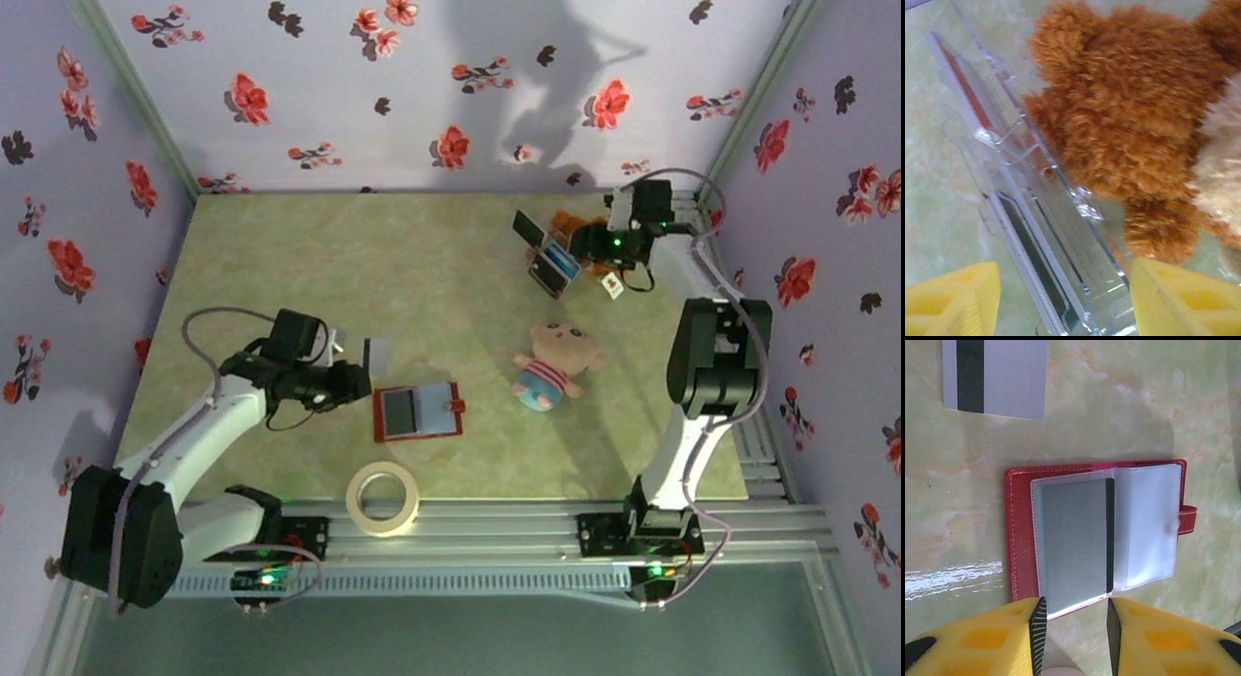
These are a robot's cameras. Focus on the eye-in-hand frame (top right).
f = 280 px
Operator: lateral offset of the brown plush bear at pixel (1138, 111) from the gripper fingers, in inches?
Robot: right: 1.3 in
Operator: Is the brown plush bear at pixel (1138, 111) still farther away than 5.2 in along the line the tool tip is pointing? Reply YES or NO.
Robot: NO
